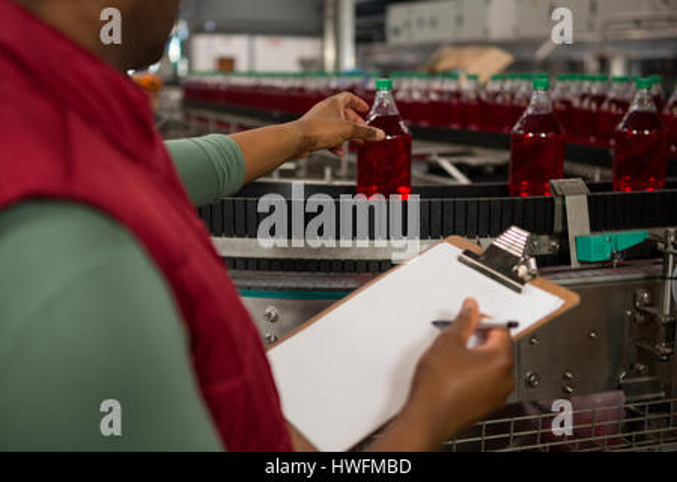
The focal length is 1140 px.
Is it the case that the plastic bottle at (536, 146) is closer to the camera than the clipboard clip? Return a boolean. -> False
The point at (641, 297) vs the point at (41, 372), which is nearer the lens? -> The point at (41, 372)
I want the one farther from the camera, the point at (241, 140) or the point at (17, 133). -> The point at (241, 140)
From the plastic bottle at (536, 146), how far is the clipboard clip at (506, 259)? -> ~2.8 feet
